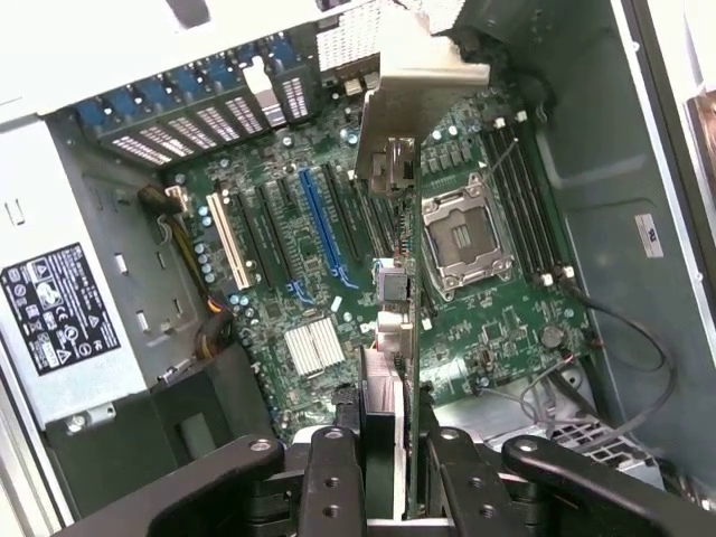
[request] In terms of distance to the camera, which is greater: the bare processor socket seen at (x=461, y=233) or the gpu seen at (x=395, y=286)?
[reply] The bare processor socket.
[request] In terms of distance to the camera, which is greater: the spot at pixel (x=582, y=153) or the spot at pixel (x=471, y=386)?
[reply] The spot at pixel (x=471, y=386).
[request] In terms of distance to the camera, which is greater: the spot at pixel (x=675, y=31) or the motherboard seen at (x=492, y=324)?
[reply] The motherboard seen at (x=492, y=324).
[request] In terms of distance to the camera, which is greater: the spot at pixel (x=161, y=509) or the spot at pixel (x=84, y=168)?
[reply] The spot at pixel (x=84, y=168).
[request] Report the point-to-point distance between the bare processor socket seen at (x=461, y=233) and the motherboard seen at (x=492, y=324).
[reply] 0.090 metres.
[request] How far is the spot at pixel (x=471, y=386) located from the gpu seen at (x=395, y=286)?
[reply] 0.304 metres.
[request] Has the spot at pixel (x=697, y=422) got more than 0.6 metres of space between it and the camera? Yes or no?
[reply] No.
